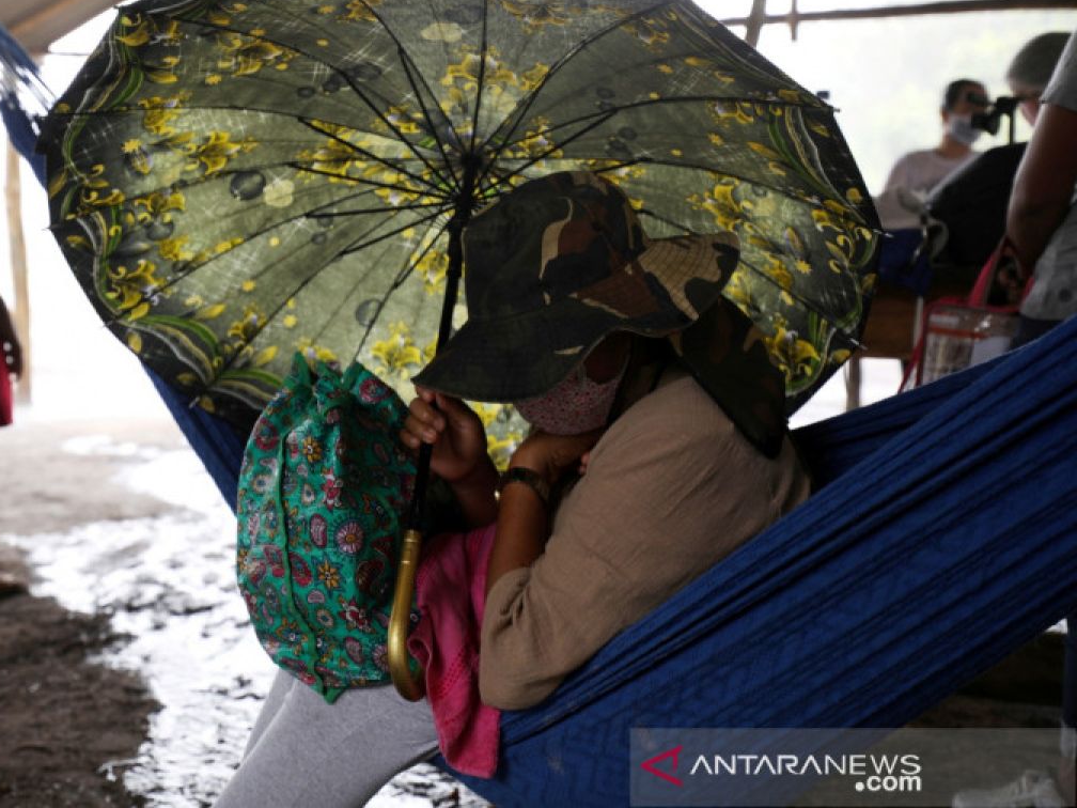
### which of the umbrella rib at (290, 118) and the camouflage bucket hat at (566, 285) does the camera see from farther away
The umbrella rib is further away.

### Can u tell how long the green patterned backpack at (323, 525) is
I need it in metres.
It comes to about 0.33 m.

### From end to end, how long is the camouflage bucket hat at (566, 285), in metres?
0.34 m end to end.

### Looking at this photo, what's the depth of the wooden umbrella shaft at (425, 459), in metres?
The depth is 1.76 m.

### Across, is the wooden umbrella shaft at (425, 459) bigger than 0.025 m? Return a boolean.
False

